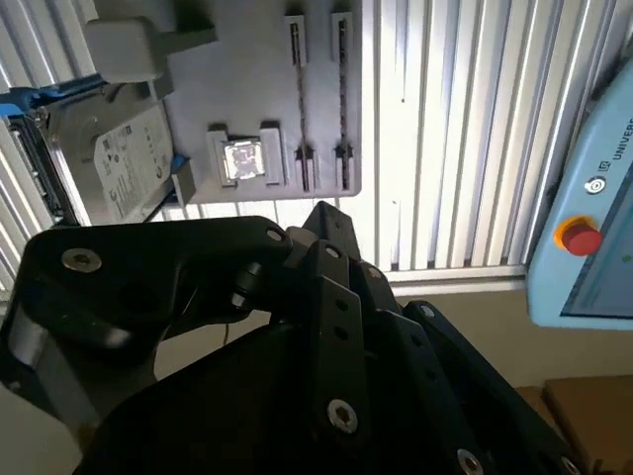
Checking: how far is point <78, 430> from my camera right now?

2.5 in

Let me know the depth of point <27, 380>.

2.8 in

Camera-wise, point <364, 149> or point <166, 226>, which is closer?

point <166, 226>

